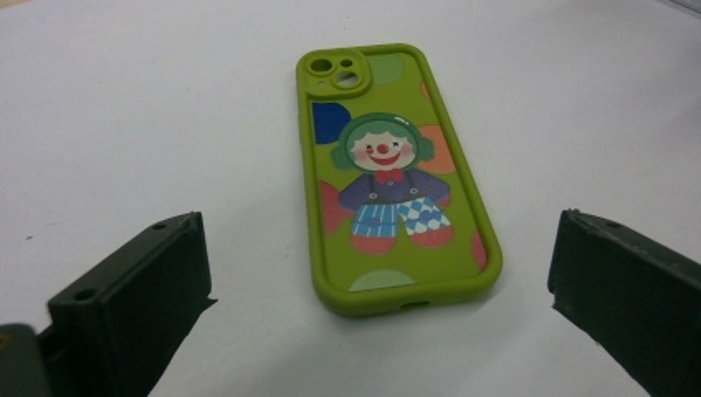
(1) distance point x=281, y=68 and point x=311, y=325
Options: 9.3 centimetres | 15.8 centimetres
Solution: 15.8 centimetres
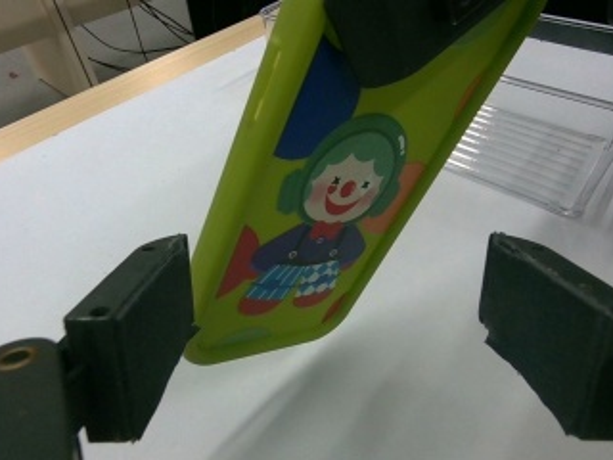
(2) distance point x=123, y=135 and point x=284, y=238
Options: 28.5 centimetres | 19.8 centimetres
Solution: 28.5 centimetres
